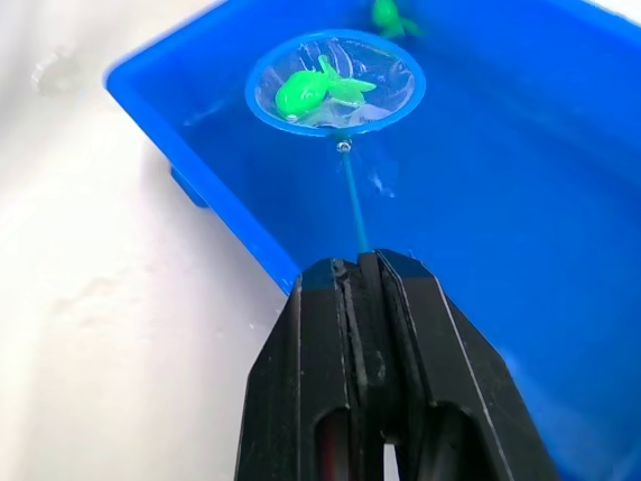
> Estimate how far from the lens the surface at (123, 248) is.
10.3 inches or so.
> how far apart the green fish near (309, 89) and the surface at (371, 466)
Close to 6.5 inches.
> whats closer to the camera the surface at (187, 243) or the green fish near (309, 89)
Looks like the green fish near (309, 89).
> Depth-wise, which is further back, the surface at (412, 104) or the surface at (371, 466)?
The surface at (412, 104) is further away.
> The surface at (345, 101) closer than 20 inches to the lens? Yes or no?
yes
